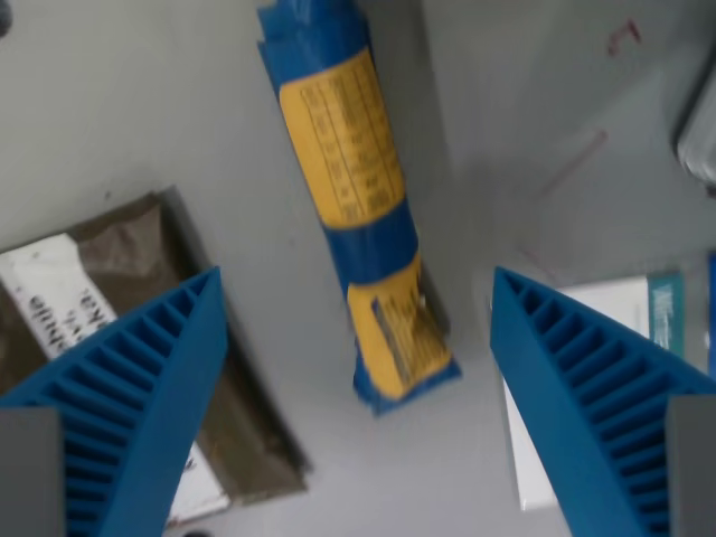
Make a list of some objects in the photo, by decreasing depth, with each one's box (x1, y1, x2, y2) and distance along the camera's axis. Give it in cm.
1. brown packet: [0, 190, 305, 503], 25.5 cm
2. blue and yellow tube: [258, 0, 460, 414], 20.3 cm
3. blue object: [258, 0, 461, 415], 20.2 cm

